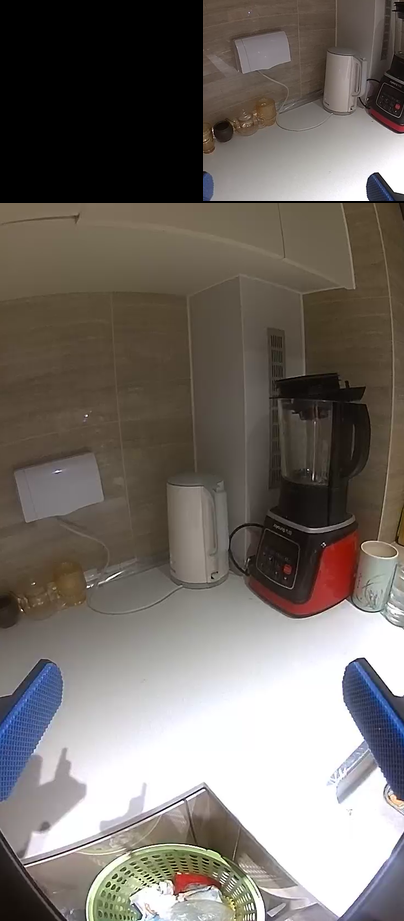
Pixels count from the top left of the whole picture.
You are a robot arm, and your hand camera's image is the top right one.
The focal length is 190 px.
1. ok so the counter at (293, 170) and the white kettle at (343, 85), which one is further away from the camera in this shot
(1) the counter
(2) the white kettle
(2)
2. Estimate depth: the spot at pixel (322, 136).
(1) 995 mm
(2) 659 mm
(2)
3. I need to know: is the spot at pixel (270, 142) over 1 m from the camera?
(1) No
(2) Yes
(1)
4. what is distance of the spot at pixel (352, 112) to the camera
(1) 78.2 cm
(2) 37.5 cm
(1)
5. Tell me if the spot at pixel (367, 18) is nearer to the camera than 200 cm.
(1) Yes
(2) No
(1)
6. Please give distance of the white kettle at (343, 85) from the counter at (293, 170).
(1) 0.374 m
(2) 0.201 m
(1)
